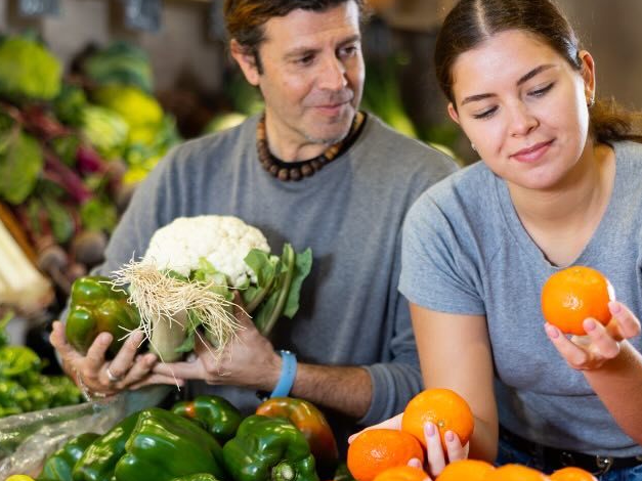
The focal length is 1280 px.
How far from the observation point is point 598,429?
2.15 metres

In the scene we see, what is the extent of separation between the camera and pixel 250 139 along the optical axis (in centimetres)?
271

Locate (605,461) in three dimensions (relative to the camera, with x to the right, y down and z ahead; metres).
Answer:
(0.47, 0.37, 2.14)

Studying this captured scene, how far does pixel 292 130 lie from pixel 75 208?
1.44 m

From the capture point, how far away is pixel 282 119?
101 inches

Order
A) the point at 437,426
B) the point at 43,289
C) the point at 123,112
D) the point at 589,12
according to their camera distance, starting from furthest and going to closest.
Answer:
the point at 589,12 → the point at 123,112 → the point at 43,289 → the point at 437,426

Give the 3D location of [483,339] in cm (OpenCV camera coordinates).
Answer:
(27, 16, 210)

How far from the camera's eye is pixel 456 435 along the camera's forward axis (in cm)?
172

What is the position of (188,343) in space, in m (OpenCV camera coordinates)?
(-0.23, 0.18, 2.22)

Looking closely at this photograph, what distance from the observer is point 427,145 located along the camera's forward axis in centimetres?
266

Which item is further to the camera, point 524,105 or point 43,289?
point 43,289

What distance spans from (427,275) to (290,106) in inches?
22.2

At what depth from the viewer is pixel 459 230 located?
213cm

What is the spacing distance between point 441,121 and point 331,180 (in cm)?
263

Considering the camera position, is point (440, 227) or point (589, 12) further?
point (589, 12)

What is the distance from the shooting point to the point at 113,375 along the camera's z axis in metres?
2.27

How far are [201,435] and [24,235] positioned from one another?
174cm

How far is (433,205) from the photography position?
7.09ft

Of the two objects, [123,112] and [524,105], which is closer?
[524,105]

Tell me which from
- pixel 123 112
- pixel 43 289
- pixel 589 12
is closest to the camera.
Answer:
pixel 43 289

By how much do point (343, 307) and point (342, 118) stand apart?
380 millimetres

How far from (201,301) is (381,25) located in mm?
2835

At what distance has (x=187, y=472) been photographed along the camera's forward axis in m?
1.99
